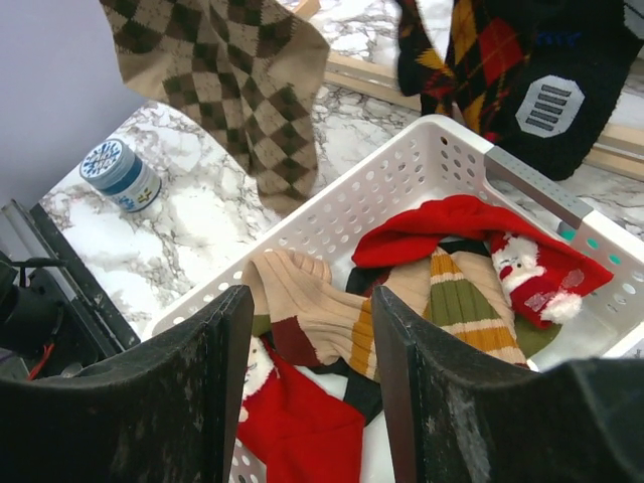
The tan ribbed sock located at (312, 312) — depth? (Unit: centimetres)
30.4 cm.

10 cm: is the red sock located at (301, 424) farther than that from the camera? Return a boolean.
True

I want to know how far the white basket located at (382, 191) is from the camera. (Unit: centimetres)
34.4 cm.

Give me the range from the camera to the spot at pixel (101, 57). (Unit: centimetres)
60.8 cm.

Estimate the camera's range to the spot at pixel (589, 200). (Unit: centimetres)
32.6 cm.

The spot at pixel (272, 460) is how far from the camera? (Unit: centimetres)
27.9 cm.

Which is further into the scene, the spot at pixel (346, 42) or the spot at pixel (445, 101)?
The spot at pixel (346, 42).

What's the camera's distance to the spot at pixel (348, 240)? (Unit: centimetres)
36.0 cm.

